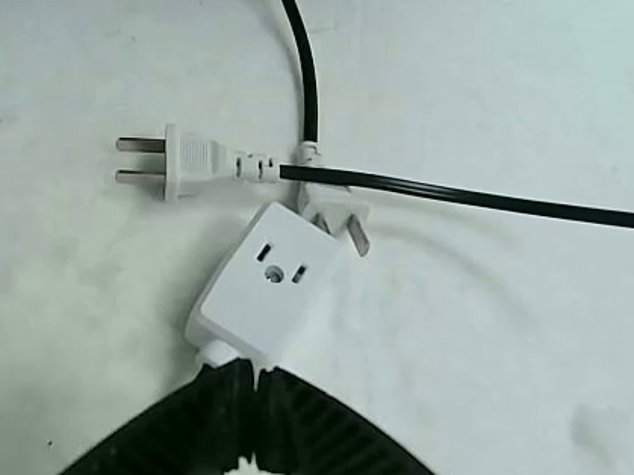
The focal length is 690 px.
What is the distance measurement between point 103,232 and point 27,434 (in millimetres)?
72

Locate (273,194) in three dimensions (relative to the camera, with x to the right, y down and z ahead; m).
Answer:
(-0.016, -0.016, 0.254)

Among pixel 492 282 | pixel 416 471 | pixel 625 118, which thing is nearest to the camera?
pixel 416 471

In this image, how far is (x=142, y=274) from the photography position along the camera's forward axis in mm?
226

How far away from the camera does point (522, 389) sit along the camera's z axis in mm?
247

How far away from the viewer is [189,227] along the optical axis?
0.796 feet

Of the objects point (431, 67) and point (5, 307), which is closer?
point (5, 307)

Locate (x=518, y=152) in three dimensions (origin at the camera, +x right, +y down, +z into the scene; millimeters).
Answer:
(90, -38, 318)

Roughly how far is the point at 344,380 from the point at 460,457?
4.5 centimetres

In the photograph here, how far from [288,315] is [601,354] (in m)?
0.13

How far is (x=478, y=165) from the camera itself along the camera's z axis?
0.30 metres

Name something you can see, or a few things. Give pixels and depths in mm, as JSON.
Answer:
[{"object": "held socket", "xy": [265, 276], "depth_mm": 219}, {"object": "loose plug", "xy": [185, 164], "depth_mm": 226}]

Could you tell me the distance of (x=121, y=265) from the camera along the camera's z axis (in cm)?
22.4

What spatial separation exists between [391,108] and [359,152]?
0.03 meters

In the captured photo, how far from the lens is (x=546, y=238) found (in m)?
0.29

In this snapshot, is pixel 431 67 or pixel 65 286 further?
pixel 431 67

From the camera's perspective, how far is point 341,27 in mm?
322

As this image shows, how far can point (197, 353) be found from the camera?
0.717 feet
